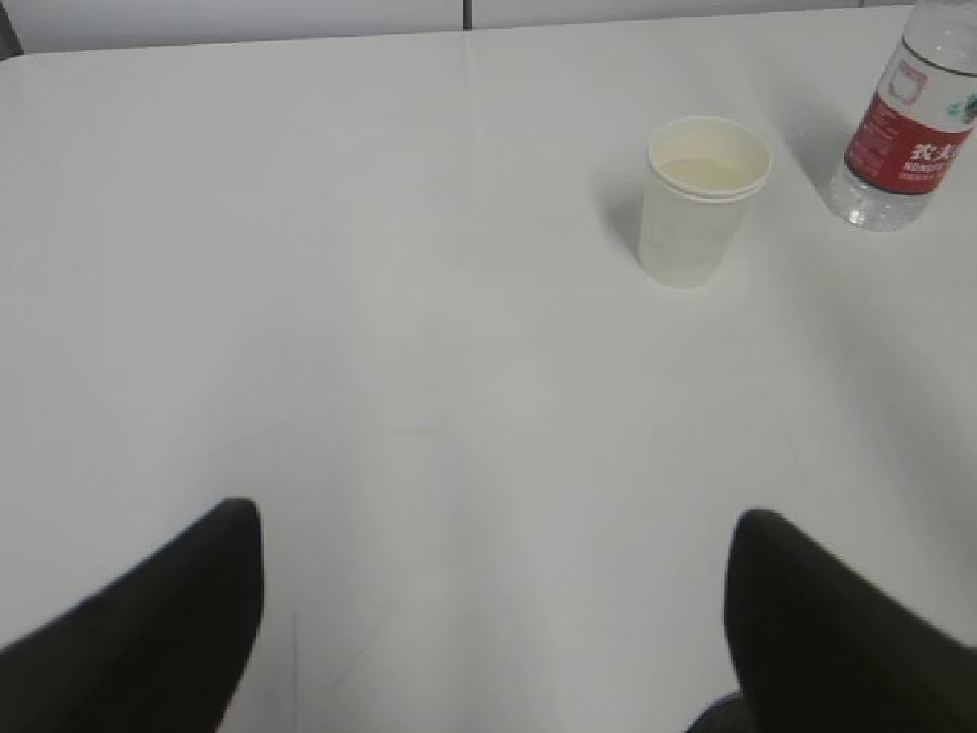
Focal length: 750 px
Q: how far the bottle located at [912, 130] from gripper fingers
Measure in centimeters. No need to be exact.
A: About 44 centimeters from the bottle located at [912, 130].
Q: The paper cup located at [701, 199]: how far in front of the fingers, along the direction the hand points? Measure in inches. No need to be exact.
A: About 12 inches.
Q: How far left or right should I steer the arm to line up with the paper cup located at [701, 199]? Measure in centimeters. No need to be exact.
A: My estimate is 11 centimeters right.
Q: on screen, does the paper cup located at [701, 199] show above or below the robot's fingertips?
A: In the image, the paper cup located at [701, 199] is above the robot's fingertips.
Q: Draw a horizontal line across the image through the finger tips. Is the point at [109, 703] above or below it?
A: In the image, the point at [109, 703] is below the finger tips.
